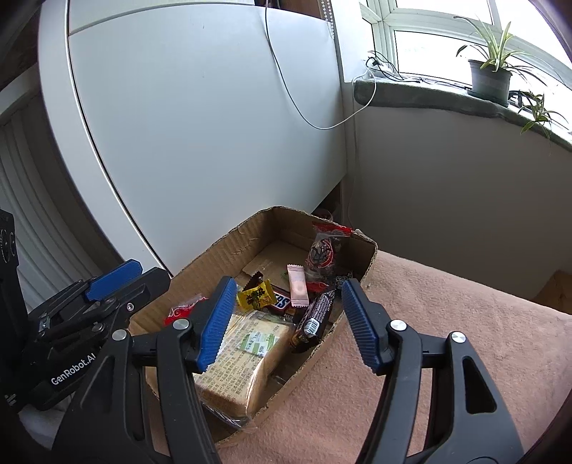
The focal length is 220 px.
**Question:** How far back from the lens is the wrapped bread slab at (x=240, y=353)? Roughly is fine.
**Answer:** Approximately 15cm.

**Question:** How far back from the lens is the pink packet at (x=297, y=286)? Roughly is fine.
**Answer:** Approximately 24cm.

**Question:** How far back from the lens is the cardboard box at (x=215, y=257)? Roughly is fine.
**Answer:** Approximately 27cm.

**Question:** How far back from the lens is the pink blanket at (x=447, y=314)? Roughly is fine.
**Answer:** Approximately 19cm.

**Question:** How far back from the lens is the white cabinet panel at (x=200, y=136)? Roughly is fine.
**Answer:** Approximately 27cm.

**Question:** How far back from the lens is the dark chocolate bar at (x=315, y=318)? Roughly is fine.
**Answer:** Approximately 18cm.

